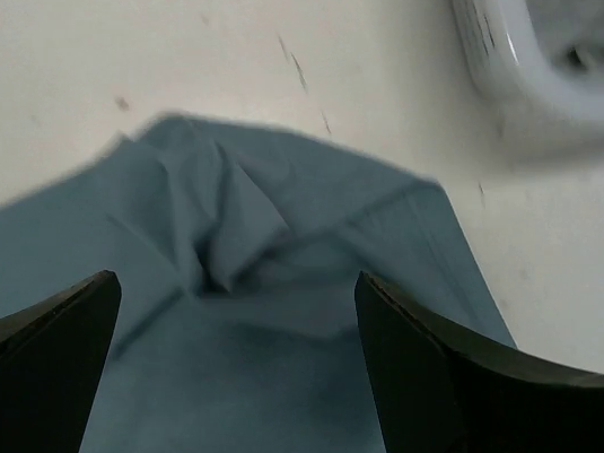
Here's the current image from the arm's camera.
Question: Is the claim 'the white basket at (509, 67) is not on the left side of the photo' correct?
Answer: yes

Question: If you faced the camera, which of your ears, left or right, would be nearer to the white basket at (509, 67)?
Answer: left

